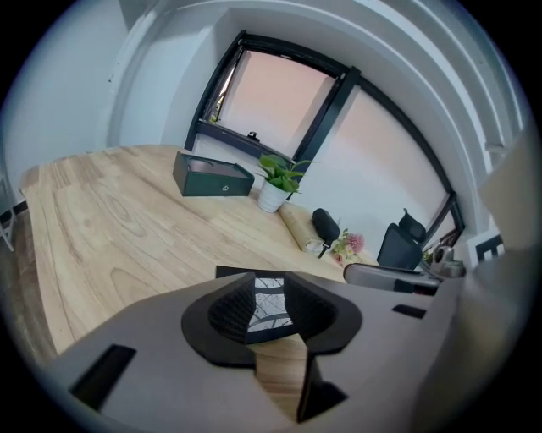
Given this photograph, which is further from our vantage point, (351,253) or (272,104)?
(272,104)

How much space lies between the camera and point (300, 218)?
1.364ft

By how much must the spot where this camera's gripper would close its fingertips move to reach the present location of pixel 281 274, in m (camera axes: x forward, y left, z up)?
(0.131, -0.015, -0.068)

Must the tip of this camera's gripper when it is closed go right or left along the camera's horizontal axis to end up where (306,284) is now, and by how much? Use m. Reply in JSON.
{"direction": "right", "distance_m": 0.019}

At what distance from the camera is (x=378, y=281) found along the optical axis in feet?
0.30

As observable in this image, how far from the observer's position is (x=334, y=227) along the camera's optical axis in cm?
34.1

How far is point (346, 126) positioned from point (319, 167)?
1.232ft

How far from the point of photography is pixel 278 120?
2.812 ft

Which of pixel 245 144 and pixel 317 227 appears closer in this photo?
pixel 317 227

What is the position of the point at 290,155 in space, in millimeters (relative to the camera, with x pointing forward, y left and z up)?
(956, -160, 469)

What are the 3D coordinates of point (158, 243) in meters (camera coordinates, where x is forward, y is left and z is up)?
(0.167, 0.181, -0.049)

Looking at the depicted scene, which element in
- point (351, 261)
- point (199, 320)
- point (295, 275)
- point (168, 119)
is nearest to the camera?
point (199, 320)

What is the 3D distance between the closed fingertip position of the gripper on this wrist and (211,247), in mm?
160

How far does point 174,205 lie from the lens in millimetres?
253

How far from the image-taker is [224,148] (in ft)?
2.98

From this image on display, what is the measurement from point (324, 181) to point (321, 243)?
27.25 inches

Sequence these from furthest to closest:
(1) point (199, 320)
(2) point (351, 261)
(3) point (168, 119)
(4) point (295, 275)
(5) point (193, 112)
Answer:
1. (5) point (193, 112)
2. (3) point (168, 119)
3. (2) point (351, 261)
4. (4) point (295, 275)
5. (1) point (199, 320)

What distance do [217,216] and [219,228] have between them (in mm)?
42

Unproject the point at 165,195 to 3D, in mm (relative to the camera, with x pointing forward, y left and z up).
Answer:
(263, 257, 45)

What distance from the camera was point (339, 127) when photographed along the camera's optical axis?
743 millimetres

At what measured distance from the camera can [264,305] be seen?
0.561 ft

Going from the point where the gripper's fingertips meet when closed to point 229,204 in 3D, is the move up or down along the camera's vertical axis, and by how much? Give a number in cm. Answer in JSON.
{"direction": "up", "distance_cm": 8.3}

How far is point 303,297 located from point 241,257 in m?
0.17

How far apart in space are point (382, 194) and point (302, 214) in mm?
934

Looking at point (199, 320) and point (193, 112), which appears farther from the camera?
point (193, 112)

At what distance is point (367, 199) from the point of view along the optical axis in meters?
0.90

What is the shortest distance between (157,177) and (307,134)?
857 mm
